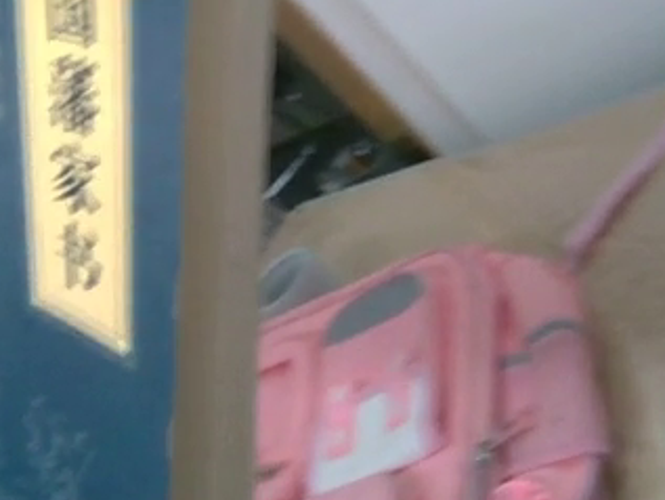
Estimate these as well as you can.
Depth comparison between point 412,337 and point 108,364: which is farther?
The more distant is point 412,337.
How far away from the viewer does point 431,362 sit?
54.7 cm from the camera.
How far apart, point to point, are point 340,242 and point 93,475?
Best guess: 74.1 cm.
